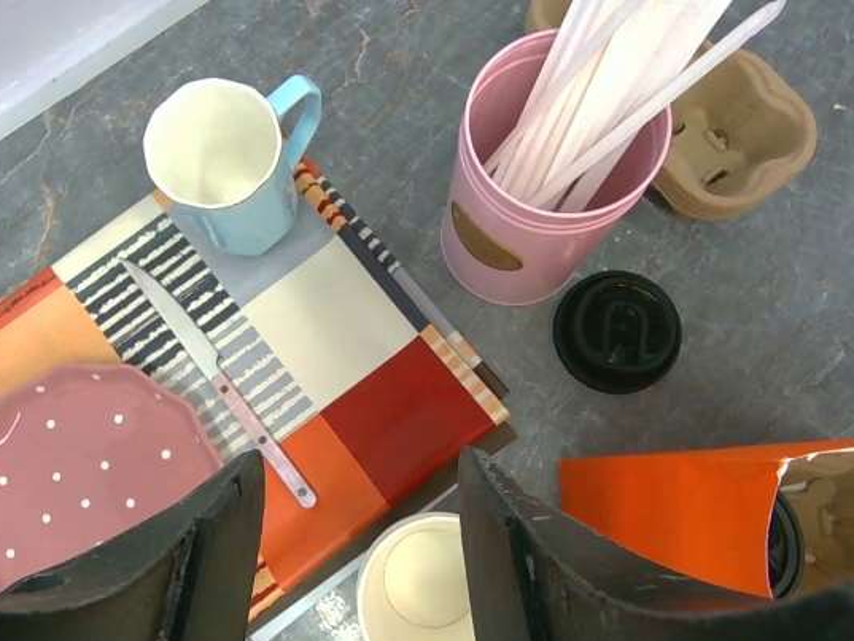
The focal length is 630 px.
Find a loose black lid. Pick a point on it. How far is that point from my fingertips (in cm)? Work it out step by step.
Where the fingertips would meet: at (360, 462), depth ≈ 14.9 cm
Loose black lid: at (617, 328), depth ≈ 43.4 cm
Ahead = object depth − fingertip depth = 43.4 − 14.9 = 28.5 cm
Right of the fingertips ≈ 17.7 cm
Down from the fingertips ≈ -5.7 cm
Straight-line distance = √(ahead² + right² + down²) = √(28.5² + 17.7² + (-5.7)²) = 34.0 cm
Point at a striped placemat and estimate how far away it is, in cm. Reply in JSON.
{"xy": [374, 382], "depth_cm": 44.9}
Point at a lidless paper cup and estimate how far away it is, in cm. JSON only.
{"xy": [441, 605], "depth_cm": 39.6}
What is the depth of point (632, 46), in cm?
30.1
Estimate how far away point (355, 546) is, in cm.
43.2
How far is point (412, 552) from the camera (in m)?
0.400
